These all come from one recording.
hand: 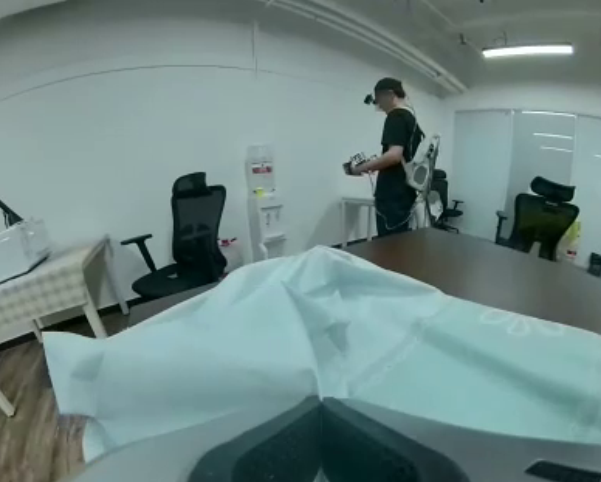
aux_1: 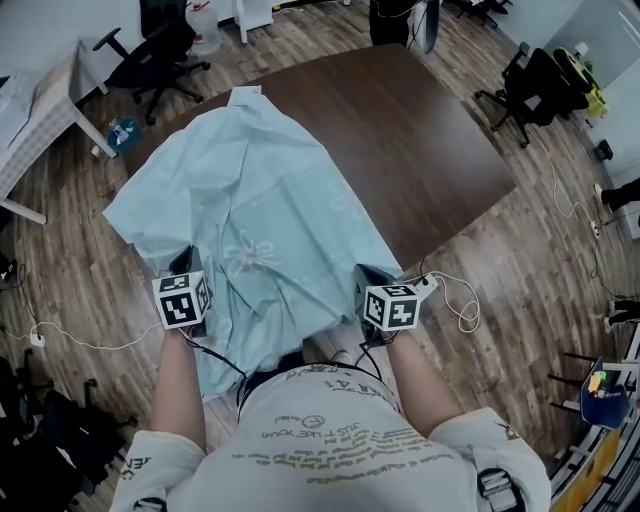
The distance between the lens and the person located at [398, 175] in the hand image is 148cm.
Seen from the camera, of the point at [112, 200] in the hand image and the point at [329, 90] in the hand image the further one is the point at [329, 90] in the hand image.
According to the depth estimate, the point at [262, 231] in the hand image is 226cm from the camera.
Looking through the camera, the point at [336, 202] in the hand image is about 298cm away.
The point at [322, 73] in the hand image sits 254cm from the camera.
